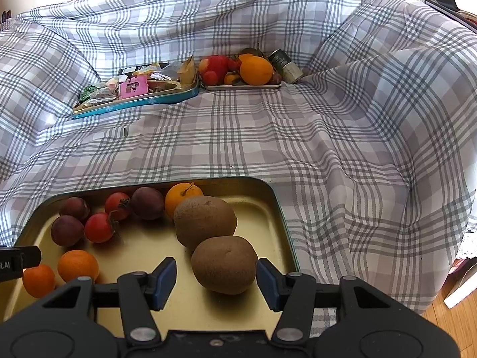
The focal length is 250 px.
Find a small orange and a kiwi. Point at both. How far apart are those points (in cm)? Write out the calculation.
Small orange: at (39, 278), depth ≈ 19.9 cm
Kiwi: at (223, 262), depth ≈ 18.5 cm
Difference in the image plane ≈ 19.0 cm
Depth difference = 19.9 - 18.5 = 1.4 cm
Total distance = sqrt(difference in the image plane^2 + depth difference^2) = sqrt(19.0^2 + 1.4^2) = 19.1 cm
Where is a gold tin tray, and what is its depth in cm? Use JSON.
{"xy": [141, 245], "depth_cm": 26.5}
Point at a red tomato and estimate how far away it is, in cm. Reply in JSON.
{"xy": [99, 230], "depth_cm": 25.5}
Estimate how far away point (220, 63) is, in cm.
50.2
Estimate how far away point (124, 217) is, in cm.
28.4
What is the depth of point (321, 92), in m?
0.491
